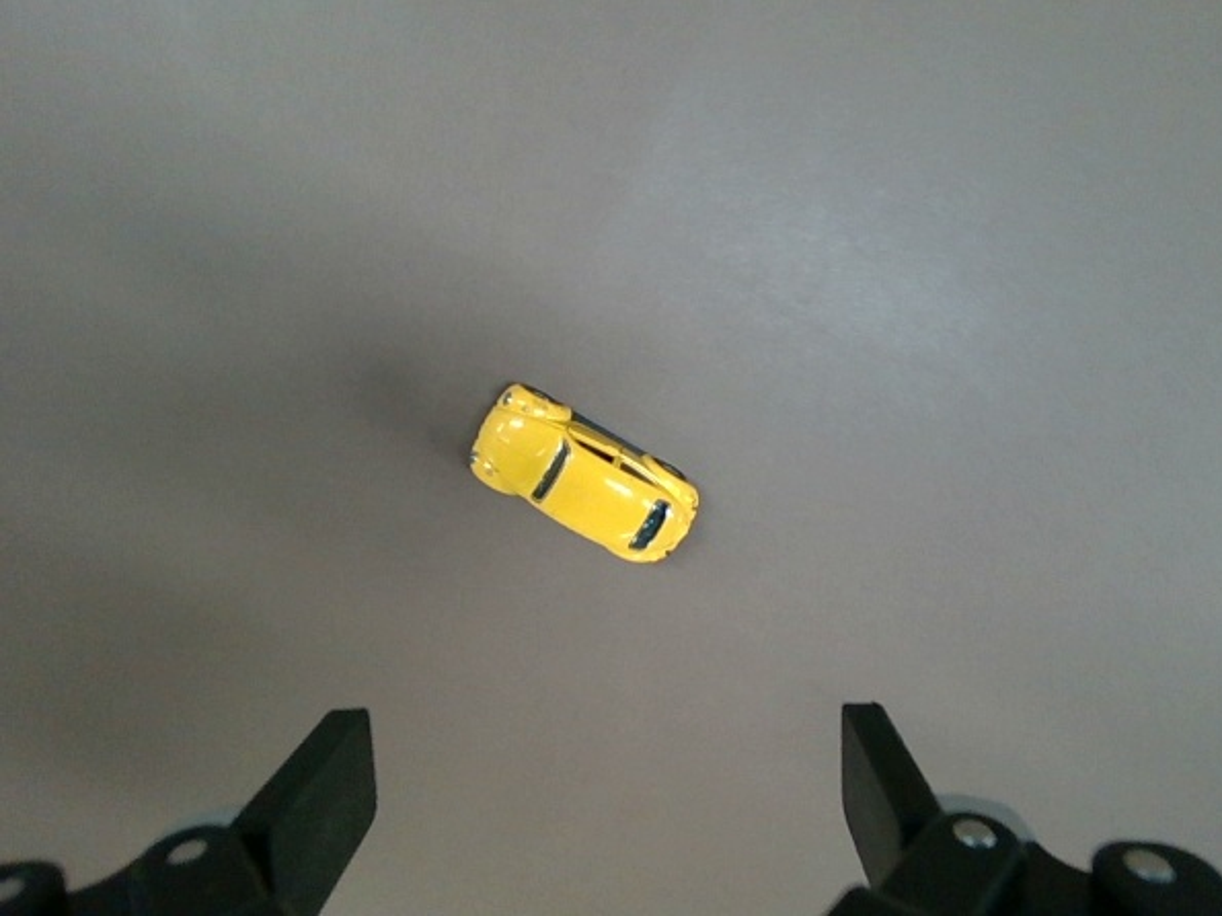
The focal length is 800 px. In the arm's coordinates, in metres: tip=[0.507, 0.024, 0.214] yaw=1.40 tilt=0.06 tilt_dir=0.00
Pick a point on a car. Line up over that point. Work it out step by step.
Car: pixel (541, 452)
Where the gripper would land: (628, 496)
Gap right in the picture: about -0.036 m
Gap up in the picture: about 0.019 m
Picture right, in the arm's axes = (cos(yaw), sin(yaw)) = (cos(1.40), sin(1.40)) = (0.170, 0.985)
Picture up, in the arm's axes = (-sin(yaw), cos(yaw)) = (-0.985, 0.170)
Move = gap right * picture right + gap up * picture up = -0.036 * (0.170, 0.985) + 0.019 * (-0.985, 0.170) = (-0.025, -0.032) m
Target = tip + move = (0.507, 0.024) + (-0.025, -0.032) = (0.482, -0.008) m
Length of the move = sqrt((-0.025)^2 + (-0.032)^2) = 0.041 m
Lined up before moving (within 0.02 m)? 0.041 >= 0.02, so no
